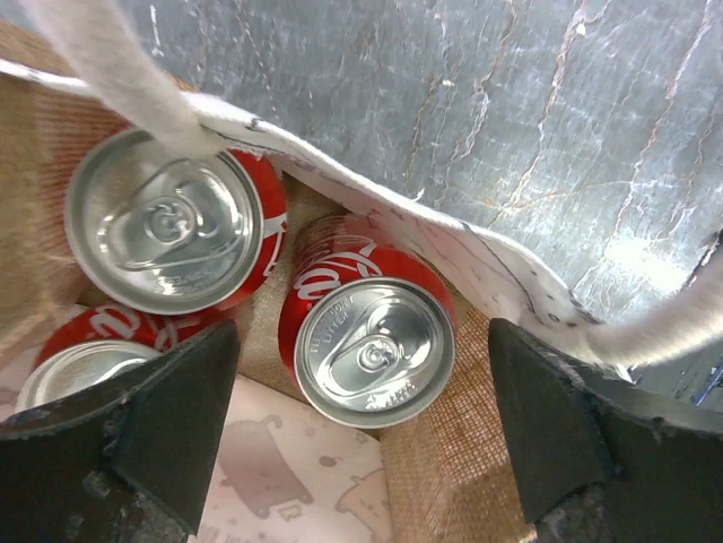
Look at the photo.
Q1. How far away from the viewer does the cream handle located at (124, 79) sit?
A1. 0.065 meters, roughly.

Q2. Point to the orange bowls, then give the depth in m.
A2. I can't see the orange bowls here.

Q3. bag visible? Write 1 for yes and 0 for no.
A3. 1

